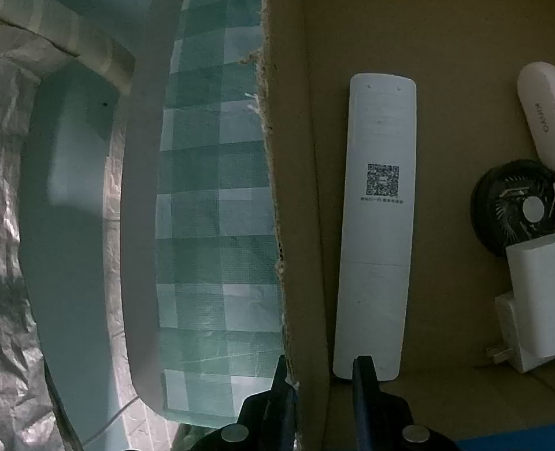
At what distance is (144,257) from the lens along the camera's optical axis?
0.232 meters

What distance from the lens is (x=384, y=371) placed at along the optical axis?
0.611ft

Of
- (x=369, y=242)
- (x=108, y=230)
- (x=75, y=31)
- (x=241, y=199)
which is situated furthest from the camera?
(x=108, y=230)

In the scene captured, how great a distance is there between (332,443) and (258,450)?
0.072 m

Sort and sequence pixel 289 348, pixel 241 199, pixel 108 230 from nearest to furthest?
pixel 289 348 < pixel 241 199 < pixel 108 230

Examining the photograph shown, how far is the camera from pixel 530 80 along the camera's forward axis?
0.160 m

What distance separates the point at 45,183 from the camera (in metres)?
0.407

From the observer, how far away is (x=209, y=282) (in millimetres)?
222

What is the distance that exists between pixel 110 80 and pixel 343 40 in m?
0.270

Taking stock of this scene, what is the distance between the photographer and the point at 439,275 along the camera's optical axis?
192 mm

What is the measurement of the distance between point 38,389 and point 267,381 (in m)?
0.233

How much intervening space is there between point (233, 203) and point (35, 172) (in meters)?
0.337

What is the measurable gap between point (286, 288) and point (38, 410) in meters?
0.309

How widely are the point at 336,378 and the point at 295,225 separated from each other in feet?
0.389

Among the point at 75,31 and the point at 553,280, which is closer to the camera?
the point at 553,280

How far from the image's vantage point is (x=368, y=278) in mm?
190

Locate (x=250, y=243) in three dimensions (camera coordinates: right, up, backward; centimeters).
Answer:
(-1.7, -1.1, -21.8)

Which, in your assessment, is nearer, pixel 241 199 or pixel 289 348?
pixel 289 348

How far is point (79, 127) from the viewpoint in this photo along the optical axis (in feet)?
1.527

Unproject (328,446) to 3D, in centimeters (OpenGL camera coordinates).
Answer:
(1.9, -9.1, -12.6)

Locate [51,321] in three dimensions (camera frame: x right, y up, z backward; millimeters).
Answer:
(-318, -118, -407)

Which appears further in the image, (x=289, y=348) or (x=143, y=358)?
(x=143, y=358)

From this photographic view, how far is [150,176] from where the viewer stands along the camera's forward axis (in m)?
0.233
